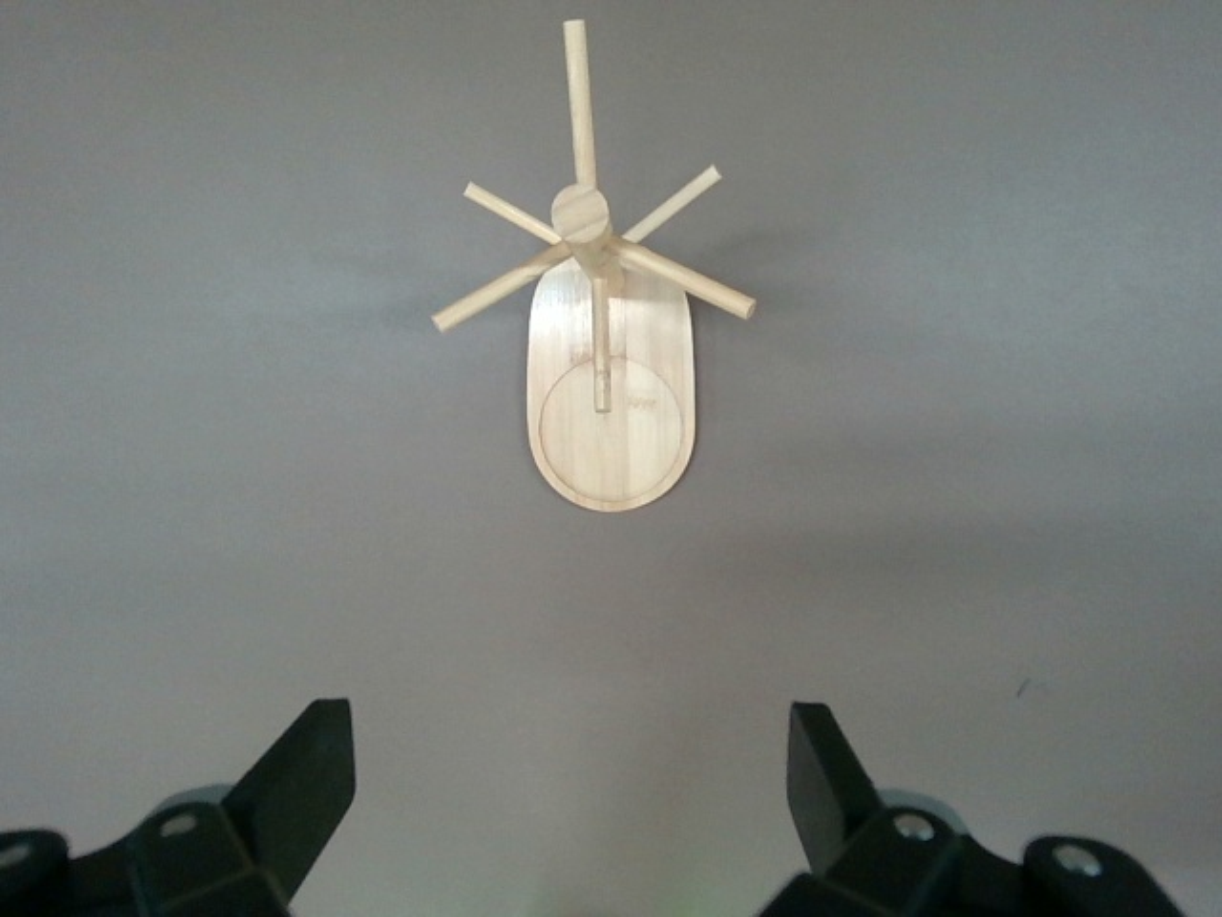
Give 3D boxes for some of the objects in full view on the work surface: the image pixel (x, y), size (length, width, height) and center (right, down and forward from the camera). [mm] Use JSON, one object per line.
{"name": "wooden mug rack", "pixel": [648, 314], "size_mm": [228, 196, 291], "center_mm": [-9, -64, 469]}

